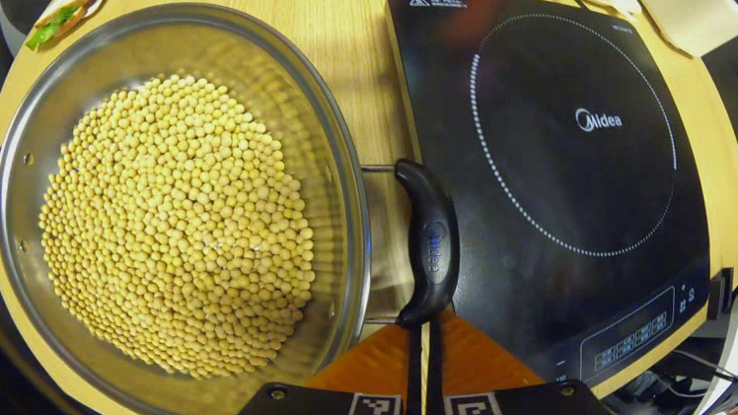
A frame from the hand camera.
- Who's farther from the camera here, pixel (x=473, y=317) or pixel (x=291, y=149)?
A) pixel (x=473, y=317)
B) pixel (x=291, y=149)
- B
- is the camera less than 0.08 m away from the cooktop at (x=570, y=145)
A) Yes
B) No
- B
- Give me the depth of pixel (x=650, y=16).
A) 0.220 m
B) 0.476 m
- A
